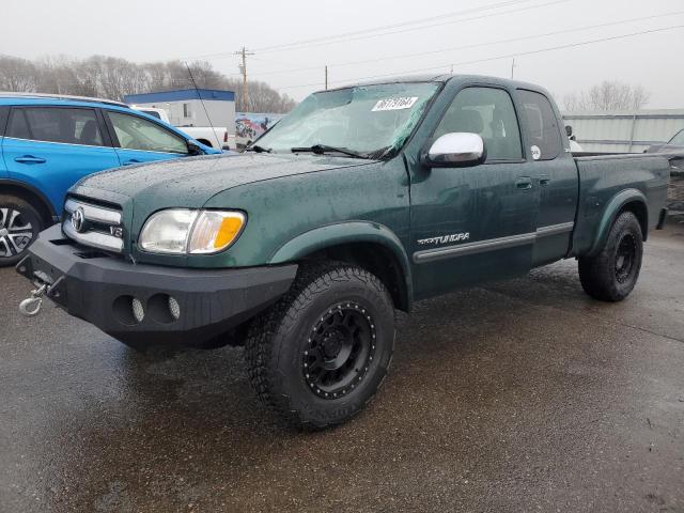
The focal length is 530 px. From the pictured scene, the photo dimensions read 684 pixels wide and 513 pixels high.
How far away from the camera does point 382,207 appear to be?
268 cm

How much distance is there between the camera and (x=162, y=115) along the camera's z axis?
12.5 metres

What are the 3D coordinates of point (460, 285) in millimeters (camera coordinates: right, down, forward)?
(732, 182, 3285)

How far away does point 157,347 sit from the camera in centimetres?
233

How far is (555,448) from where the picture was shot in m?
2.50

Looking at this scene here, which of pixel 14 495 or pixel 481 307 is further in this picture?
pixel 481 307

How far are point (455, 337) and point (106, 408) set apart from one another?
237cm

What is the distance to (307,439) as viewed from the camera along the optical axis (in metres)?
2.54

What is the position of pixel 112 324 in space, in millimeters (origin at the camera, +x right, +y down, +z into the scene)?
(-961, 285, 2223)

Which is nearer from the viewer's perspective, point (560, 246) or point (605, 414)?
point (605, 414)

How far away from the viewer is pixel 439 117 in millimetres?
3055

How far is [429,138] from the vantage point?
2.94 metres

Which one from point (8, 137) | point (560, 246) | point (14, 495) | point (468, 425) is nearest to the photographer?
point (14, 495)

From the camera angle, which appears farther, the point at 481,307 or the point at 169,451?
the point at 481,307

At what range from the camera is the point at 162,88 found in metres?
68.0

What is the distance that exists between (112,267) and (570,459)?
2.20 meters

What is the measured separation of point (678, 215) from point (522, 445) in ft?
27.4

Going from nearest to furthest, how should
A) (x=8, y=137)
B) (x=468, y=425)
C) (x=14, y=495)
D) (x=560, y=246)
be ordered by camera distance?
(x=14, y=495) → (x=468, y=425) → (x=560, y=246) → (x=8, y=137)

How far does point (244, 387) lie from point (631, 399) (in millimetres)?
2196

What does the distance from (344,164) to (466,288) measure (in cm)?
119

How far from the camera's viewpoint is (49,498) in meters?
2.10

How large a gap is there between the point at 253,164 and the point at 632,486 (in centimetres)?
229

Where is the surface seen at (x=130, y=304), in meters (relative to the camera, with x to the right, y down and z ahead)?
(-0.90, 0.20, 2.26)
